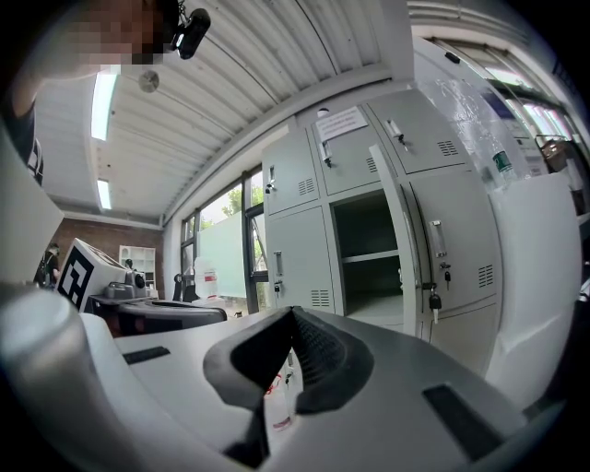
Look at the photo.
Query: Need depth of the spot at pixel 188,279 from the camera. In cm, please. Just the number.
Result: 250.9
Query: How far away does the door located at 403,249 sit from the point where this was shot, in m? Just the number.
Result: 0.192
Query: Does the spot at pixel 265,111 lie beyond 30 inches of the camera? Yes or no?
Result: yes
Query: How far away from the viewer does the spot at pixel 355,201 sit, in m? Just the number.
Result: 0.487
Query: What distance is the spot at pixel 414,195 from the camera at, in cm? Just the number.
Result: 36.1
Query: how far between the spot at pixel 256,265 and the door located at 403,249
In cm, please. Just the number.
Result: 173.0
